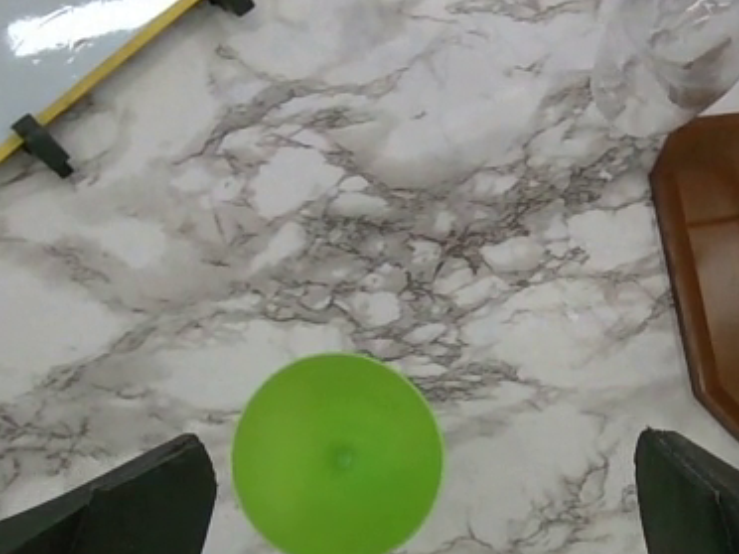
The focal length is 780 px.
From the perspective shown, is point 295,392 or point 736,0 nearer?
point 295,392

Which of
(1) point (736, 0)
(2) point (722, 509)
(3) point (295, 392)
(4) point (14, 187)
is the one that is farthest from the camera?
(4) point (14, 187)

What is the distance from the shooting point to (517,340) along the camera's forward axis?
18.86 inches

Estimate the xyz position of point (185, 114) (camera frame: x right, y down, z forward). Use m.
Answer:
(-0.113, -0.100, 0.512)

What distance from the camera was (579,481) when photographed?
1.503 ft

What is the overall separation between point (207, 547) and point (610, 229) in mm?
316

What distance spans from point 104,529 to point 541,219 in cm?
42.5

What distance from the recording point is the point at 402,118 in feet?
1.684

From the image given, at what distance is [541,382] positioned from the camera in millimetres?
473

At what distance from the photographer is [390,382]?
1.012 feet

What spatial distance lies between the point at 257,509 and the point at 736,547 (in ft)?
0.754

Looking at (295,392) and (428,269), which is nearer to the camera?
(295,392)

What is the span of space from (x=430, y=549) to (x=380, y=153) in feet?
0.811

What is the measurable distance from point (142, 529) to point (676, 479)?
0.271 feet

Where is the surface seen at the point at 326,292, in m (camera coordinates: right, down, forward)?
(-0.025, 0.010, 0.485)

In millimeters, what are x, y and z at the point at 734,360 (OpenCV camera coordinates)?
(226, 51, 459)

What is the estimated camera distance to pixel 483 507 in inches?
17.89

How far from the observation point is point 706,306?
1.535 feet

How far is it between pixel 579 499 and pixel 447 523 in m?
0.082

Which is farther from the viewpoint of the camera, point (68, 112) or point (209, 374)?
point (68, 112)

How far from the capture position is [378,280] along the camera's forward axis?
0.487 m

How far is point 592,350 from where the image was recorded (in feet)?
1.568

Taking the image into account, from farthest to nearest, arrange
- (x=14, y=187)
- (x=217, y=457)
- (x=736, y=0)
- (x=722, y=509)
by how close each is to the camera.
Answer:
(x=14, y=187) → (x=217, y=457) → (x=736, y=0) → (x=722, y=509)
